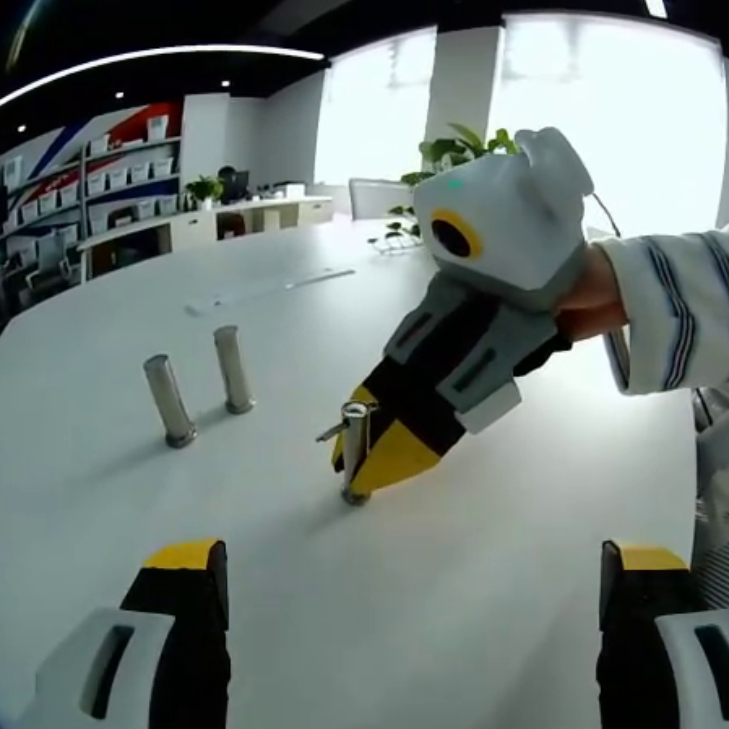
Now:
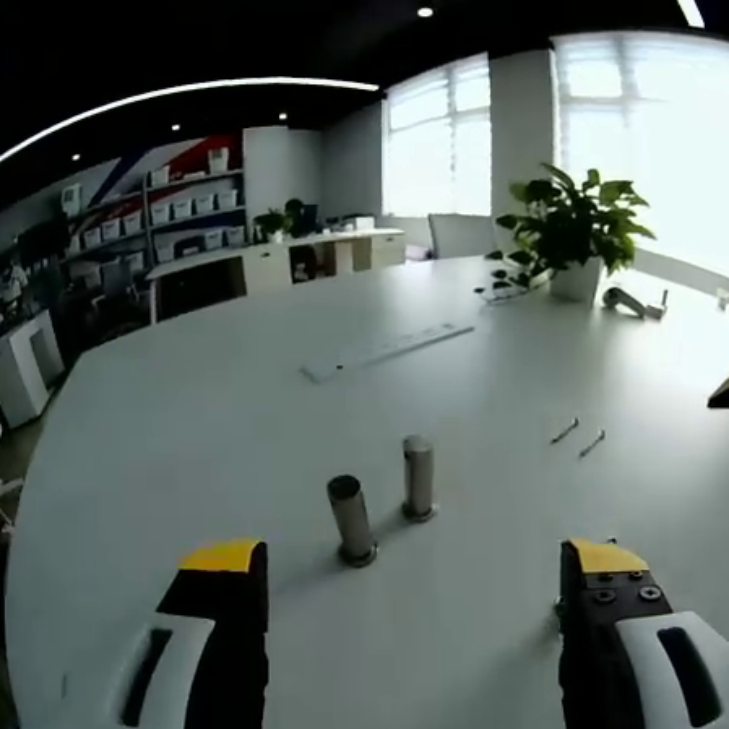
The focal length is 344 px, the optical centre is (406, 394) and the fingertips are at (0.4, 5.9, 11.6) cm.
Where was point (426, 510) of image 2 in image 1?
[242, 403]
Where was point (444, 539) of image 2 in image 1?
[257, 427]
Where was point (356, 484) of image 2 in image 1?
[165, 360]
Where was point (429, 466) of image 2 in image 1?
[235, 354]
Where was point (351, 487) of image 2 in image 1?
[161, 362]
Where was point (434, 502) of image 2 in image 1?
[251, 397]
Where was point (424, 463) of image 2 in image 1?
[230, 350]
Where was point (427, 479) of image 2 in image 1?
[236, 368]
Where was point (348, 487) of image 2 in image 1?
[159, 362]
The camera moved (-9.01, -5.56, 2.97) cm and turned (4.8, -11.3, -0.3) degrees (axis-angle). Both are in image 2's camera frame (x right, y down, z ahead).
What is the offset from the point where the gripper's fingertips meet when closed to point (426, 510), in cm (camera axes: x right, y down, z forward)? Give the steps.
Same point in image 1: (242, 403)
Lens distortion: too large to triangulate
Depth: about 23.3 cm
Right of the camera: about 1.4 cm
Down from the camera: about 8.2 cm
Offset = (right, down, depth) - fingertips = (1.4, 8.2, 23.3) - (0.4, 5.9, 11.6) = (1.0, 2.3, 11.7) cm
Would closing now pinch that exact spot? no
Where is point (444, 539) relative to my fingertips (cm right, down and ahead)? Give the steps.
Same point in image 1: (257, 427)
Lens distortion: too large to triangulate
Depth: about 22.1 cm
Right of the camera: about 2.6 cm
Down from the camera: about 10.0 cm
Offset = (right, down, depth) - fingertips = (2.6, 10.0, 22.1) - (0.4, 5.9, 11.6) = (2.2, 4.1, 10.5) cm
Would closing now pinch that exact spot? no
